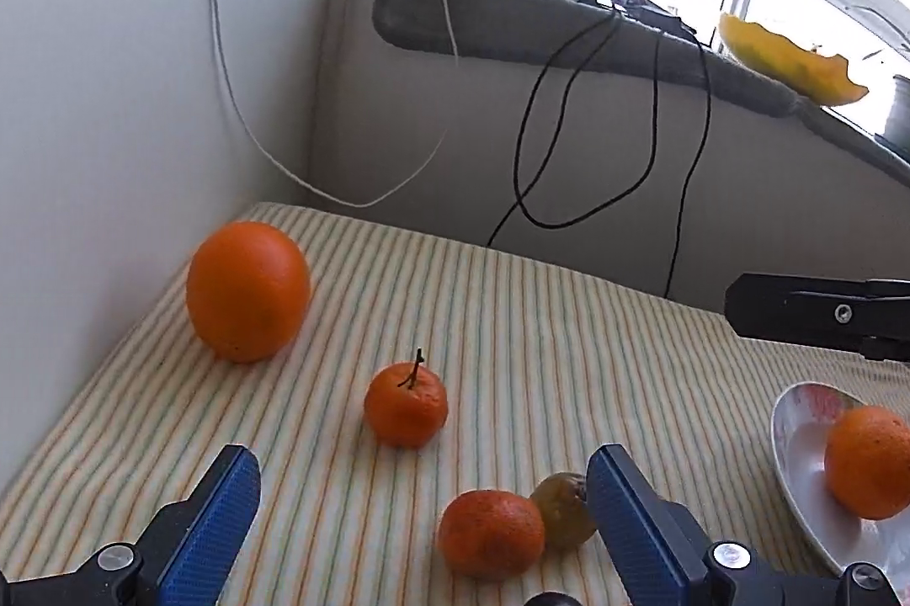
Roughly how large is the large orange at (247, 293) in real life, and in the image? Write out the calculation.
Real span: about 6.8 cm
Edge pixels: (247, 221), (247, 361)
Span in the image = 361 - 221 = 140 px
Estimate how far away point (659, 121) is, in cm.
42.2
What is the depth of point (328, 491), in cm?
20.2
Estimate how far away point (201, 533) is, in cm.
8.0
